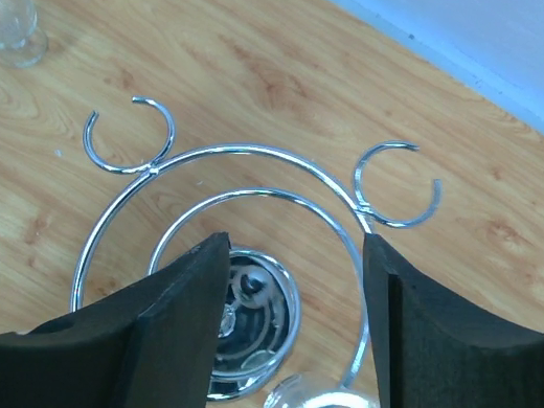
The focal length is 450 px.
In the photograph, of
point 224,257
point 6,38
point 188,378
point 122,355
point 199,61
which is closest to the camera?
point 122,355

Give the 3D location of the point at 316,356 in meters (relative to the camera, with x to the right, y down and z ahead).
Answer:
(0.045, 0.149, 0.446)

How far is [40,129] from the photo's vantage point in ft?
1.58

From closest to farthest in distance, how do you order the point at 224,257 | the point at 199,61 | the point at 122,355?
1. the point at 122,355
2. the point at 224,257
3. the point at 199,61

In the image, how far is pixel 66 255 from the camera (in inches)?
17.77

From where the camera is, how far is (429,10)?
523 mm

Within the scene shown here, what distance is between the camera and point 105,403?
65 millimetres

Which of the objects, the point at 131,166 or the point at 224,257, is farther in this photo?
the point at 131,166

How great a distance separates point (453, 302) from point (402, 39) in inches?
21.34

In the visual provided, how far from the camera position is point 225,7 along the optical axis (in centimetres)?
54.4

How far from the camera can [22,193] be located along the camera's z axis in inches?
18.24

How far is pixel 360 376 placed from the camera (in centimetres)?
44.4

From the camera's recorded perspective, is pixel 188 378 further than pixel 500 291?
No

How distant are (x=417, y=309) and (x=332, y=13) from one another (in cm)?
54.6

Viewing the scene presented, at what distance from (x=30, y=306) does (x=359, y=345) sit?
1.026 feet

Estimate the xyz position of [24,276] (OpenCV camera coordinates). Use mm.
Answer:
(-229, 67, 443)

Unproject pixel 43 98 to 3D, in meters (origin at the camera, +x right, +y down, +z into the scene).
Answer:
(-0.240, -0.112, 0.492)

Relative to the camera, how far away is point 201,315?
0.11 metres

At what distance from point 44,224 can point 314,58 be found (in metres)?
0.34

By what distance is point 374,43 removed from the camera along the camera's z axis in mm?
551

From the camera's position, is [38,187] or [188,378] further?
[38,187]

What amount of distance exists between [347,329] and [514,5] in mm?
389

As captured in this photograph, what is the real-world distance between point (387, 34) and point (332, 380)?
1.366 ft
